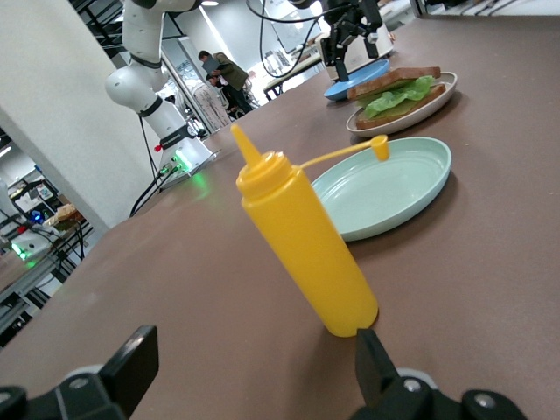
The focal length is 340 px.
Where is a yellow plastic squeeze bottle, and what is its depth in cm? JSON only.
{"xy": [281, 201], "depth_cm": 22.2}
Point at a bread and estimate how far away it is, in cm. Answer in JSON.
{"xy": [397, 78], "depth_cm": 54.1}
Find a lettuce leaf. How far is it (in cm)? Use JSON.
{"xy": [416, 89], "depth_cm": 54.0}
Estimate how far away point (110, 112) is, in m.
1.449
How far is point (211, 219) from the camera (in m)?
0.665
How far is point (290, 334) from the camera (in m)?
0.298
